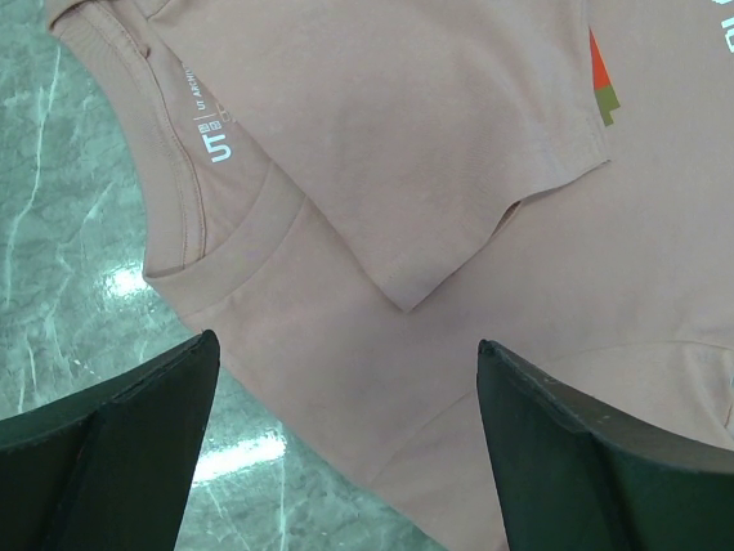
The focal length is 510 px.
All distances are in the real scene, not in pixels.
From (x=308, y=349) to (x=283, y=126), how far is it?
113mm

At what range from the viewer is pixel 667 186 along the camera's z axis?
0.276 m

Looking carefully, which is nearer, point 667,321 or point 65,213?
point 65,213

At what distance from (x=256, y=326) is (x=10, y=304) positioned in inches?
4.88

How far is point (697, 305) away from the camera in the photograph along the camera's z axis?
277 mm

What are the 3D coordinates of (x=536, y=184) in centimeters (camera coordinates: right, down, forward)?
(8.8, -4.7, 26.3)

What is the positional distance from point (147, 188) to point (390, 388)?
16.1cm

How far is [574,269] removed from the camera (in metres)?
0.271

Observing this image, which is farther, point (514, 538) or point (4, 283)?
point (4, 283)

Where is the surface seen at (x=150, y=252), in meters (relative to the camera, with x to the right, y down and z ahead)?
(-0.109, -0.011, 0.254)

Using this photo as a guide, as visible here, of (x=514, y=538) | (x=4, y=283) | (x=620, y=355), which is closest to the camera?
(x=514, y=538)

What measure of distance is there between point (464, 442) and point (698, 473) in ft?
0.753

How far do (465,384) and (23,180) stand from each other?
9.78 inches

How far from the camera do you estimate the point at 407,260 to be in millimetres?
260

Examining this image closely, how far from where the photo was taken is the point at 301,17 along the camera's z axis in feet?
0.836

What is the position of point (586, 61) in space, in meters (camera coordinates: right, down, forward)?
(0.115, -0.112, 0.264)

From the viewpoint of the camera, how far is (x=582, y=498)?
0.076 m

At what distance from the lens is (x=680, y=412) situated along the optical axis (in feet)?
0.899

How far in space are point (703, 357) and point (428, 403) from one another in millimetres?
156

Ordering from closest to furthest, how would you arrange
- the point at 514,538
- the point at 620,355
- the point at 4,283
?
1. the point at 514,538
2. the point at 4,283
3. the point at 620,355

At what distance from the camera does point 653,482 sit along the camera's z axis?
0.057 m

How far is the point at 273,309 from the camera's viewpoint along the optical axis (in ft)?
0.845
